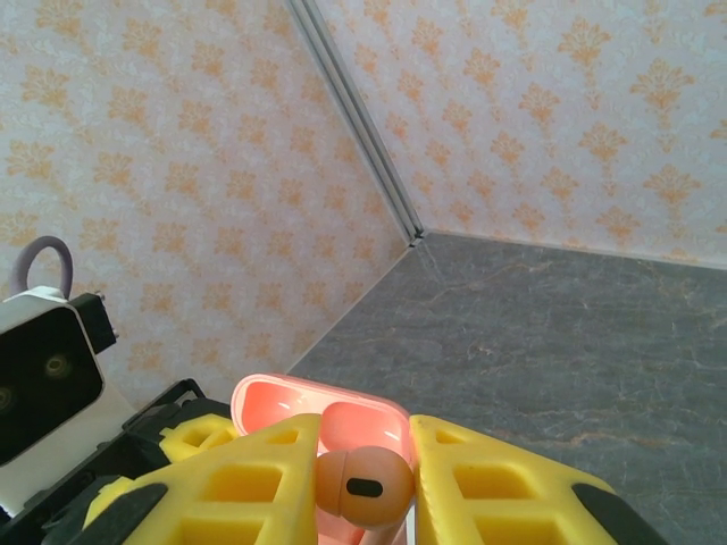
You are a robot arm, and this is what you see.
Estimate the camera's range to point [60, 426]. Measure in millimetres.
153 mm

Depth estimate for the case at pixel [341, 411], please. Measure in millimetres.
124 mm

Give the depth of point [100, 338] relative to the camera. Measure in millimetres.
174 mm

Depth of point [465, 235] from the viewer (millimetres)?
838 mm

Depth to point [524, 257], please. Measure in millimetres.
707 mm

